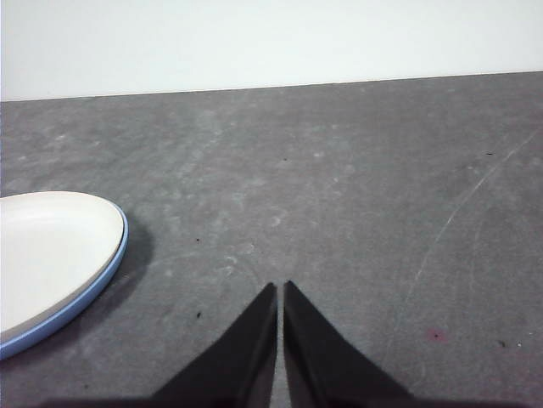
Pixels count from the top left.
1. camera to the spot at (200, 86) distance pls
742 millimetres
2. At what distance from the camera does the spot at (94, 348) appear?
257 millimetres
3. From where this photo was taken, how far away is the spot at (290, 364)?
105 millimetres
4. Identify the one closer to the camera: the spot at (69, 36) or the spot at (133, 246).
The spot at (133, 246)
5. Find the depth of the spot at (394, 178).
405 millimetres
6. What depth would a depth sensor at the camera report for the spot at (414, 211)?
353 millimetres
